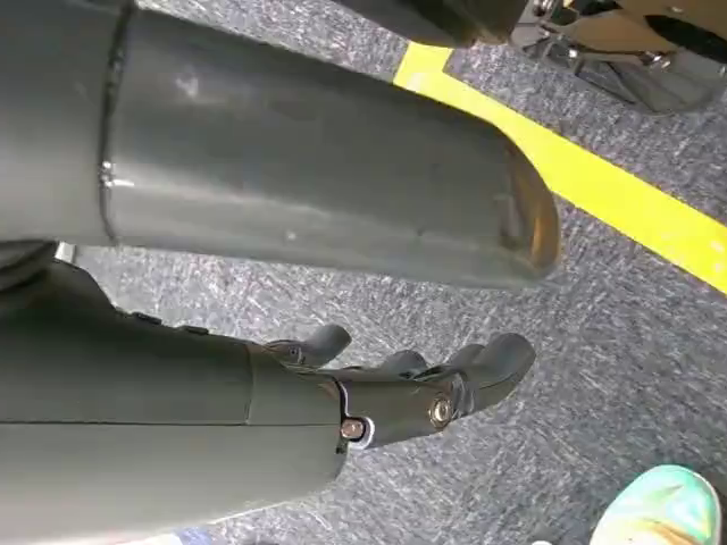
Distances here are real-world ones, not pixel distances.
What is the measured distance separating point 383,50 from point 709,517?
70.3cm

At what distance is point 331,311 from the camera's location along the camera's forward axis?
81.8 centimetres

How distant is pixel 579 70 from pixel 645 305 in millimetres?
280

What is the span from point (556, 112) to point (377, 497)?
2.195 ft

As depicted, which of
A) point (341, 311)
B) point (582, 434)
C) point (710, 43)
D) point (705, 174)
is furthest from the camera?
point (341, 311)

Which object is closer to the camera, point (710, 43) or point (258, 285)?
point (710, 43)

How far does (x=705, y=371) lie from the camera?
20.85 inches

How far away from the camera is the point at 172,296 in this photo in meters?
1.04

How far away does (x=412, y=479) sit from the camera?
0.79 metres

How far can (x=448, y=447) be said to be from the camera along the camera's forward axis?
2.432 feet

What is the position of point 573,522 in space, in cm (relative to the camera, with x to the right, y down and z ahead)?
(28.8, 34.5, 65.0)

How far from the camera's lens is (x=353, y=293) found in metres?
0.78

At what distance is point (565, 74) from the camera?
0.55 m

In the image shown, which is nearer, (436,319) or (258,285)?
(436,319)

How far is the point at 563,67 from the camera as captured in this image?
54.4cm

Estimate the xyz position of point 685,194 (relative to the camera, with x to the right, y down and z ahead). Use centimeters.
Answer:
(35.2, -8.5, 51.0)

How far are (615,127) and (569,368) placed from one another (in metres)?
0.30

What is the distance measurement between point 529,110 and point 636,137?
0.13 meters

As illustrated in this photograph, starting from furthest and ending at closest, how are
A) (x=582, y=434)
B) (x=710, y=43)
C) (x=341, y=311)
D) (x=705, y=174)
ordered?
(x=341, y=311)
(x=582, y=434)
(x=705, y=174)
(x=710, y=43)

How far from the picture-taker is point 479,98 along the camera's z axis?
2.022ft

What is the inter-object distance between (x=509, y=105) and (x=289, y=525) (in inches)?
34.40

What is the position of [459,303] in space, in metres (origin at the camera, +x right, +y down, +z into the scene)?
(0.136, 0.044, 0.686)

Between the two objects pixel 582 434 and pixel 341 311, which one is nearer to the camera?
pixel 582 434
